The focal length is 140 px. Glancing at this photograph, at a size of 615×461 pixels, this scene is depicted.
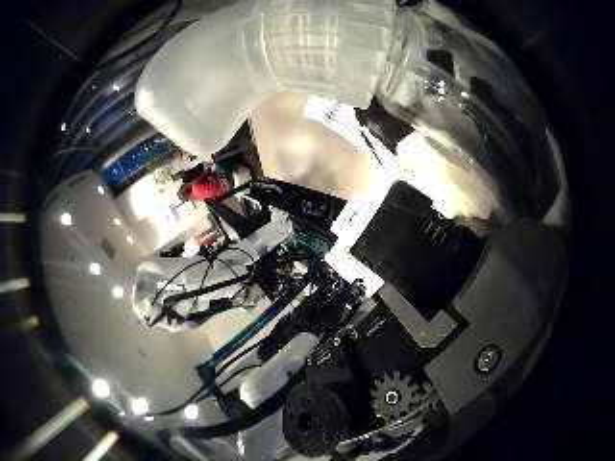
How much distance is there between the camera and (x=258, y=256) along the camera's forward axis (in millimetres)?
518

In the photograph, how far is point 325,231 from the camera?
0.441 m

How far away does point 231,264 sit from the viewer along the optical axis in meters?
0.434

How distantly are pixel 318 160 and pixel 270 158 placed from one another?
9.20 inches

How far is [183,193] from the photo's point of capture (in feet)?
5.199

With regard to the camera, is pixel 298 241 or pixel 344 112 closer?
pixel 344 112

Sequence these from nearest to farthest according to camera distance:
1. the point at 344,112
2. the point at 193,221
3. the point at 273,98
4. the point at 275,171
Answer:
the point at 344,112 < the point at 273,98 < the point at 275,171 < the point at 193,221

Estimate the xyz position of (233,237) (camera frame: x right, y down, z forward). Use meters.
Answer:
(-0.408, 0.059, 0.781)

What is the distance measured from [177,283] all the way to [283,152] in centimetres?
53.0

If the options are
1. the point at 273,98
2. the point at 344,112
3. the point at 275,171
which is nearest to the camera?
the point at 344,112

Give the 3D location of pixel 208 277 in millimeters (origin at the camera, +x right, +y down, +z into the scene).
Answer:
(-280, 148, 362)

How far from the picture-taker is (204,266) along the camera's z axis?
0.381 m

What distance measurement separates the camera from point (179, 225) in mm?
4505

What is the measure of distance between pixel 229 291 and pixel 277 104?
588 millimetres

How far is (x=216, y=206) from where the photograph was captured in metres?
1.026

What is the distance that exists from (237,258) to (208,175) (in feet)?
5.692

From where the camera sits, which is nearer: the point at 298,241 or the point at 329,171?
the point at 329,171

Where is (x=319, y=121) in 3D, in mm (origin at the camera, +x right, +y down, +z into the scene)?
(37, -254, 303)

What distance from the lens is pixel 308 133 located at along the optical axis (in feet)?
1.136

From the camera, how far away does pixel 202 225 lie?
5138mm

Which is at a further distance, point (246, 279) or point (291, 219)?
point (291, 219)

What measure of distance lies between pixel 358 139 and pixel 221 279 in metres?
0.505

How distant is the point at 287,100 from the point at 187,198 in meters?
2.066
